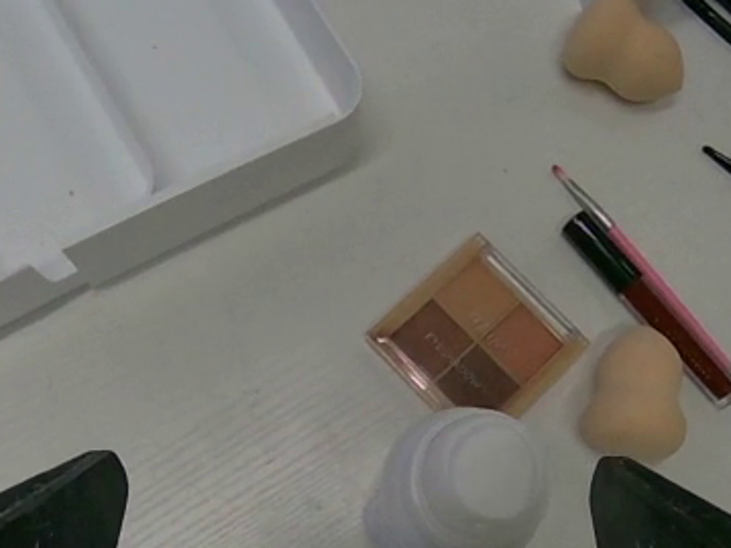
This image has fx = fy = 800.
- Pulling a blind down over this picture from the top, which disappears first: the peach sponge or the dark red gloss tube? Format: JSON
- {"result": "the dark red gloss tube"}
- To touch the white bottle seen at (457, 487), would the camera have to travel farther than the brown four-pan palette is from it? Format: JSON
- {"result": "no"}
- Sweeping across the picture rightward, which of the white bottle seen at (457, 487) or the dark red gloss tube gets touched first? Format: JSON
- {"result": "the white bottle"}
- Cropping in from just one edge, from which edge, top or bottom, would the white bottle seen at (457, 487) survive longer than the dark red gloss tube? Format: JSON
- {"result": "top"}
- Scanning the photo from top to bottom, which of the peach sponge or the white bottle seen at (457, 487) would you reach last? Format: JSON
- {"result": "the white bottle"}
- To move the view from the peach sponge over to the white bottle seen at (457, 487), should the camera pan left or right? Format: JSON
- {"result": "left"}
